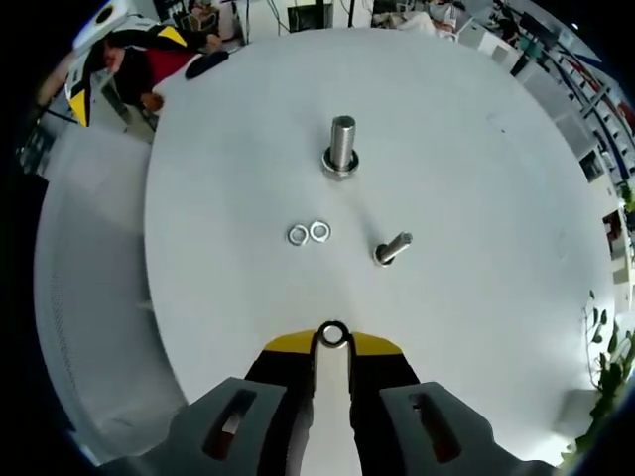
<question>Depth of the spot at x=480, y=307 from the viewer?
1: 17cm
2: 9cm
3: 5cm</question>
<answer>1: 17cm</answer>
<question>Range to the washer at x=323, y=333?
1: 12cm
2: 44cm
3: 23cm
4: 83cm</question>
<answer>1: 12cm</answer>
<question>Roughly how far is the washer at x=323, y=333 from the spot at x=239, y=179 in the actual scene?
1: 17cm
2: 25cm</question>
<answer>1: 17cm</answer>
<question>How far does the camera sit from the spot at x=426, y=263?
1: 27cm
2: 8cm
3: 18cm
4: 12cm</question>
<answer>3: 18cm</answer>
<question>I'd like the distance from the camera to the spot at x=228, y=214.
1: 5cm
2: 19cm
3: 8cm
4: 12cm</question>
<answer>2: 19cm</answer>
<question>Tell me the distance between the camera and the spot at x=351, y=110.
1: 6cm
2: 23cm
3: 45cm
4: 12cm</question>
<answer>2: 23cm</answer>
<question>If you stretched a string from the spot at x=426, y=263 straight to the spot at x=482, y=139, how long would it be?
1: 13cm
2: 47cm
3: 24cm</question>
<answer>3: 24cm</answer>
<question>Please compute the straight-line distance between the spot at x=228, y=214 and the spot at x=351, y=110.
1: 13cm
2: 8cm
3: 20cm</question>
<answer>3: 20cm</answer>
